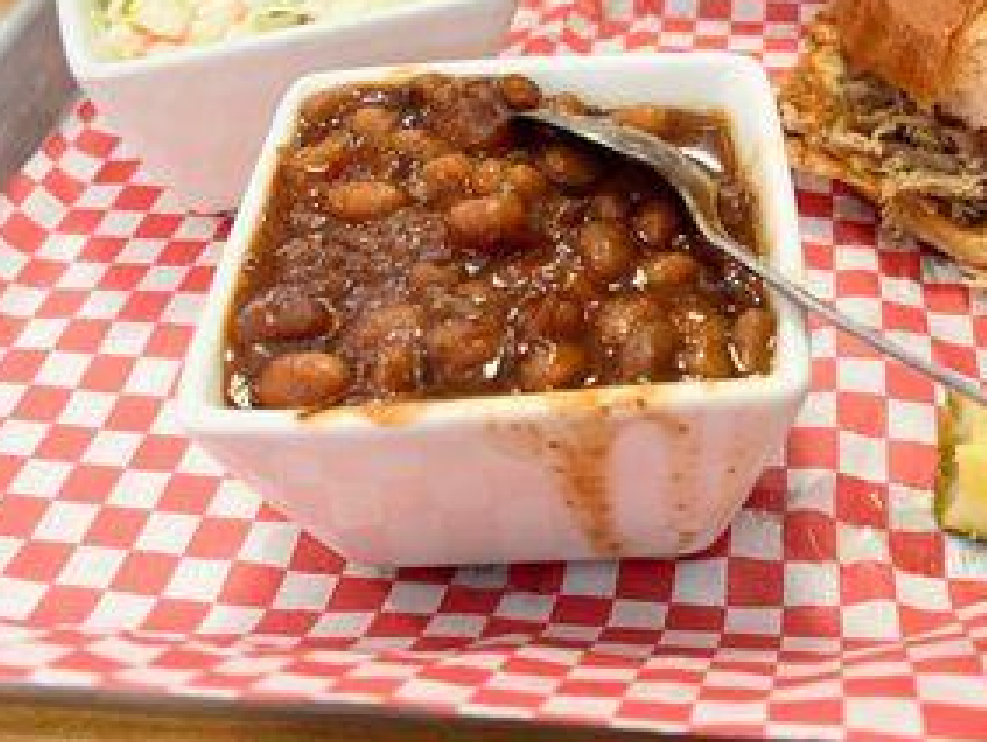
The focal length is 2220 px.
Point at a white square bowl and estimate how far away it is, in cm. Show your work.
Pixel: (526, 439)
Edge pixels: (281, 509), (799, 250)
Apparent size = √((799 - 281)² + (509 - 250)²) = 579 px
Real size ≈ 9.7 cm
Depth = focal length × real size / apparent size = 2220 × 9.7 / 579 = 37.2 cm
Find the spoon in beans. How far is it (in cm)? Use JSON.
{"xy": [810, 302], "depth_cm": 37.1}
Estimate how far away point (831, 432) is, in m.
0.43
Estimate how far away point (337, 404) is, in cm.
36.4
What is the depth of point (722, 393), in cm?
35.9
